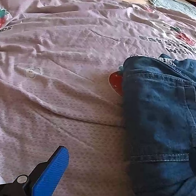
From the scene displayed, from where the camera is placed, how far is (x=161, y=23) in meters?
0.398

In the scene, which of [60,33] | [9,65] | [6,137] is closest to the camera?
[6,137]

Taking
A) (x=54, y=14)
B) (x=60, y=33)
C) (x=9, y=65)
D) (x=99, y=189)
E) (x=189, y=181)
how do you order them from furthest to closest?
(x=54, y=14), (x=60, y=33), (x=9, y=65), (x=99, y=189), (x=189, y=181)

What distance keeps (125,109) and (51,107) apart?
0.086 meters

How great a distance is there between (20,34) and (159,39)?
1.058ft

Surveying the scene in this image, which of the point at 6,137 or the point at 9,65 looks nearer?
the point at 6,137

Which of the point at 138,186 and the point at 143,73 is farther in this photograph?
the point at 143,73

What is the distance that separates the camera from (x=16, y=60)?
243mm

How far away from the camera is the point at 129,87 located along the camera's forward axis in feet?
0.541

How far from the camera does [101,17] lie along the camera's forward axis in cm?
35.4

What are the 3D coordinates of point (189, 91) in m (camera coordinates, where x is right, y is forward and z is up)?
(0.103, 0.146, 0.009)

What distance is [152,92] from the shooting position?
0.489ft

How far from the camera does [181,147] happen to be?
0.111m

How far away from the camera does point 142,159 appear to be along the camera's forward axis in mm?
117

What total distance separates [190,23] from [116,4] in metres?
0.325

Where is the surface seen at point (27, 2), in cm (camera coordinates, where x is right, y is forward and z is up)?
(-24.7, 36.8, 30.4)

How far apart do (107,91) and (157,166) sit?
11.8 cm

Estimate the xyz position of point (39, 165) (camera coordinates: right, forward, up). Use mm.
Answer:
(-40, 86, -43)

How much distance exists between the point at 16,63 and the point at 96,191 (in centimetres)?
23.8

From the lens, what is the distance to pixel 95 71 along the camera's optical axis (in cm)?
22.6

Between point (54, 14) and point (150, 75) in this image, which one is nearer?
point (150, 75)

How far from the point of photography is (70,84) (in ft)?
0.663

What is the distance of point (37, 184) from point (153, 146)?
0.096 metres
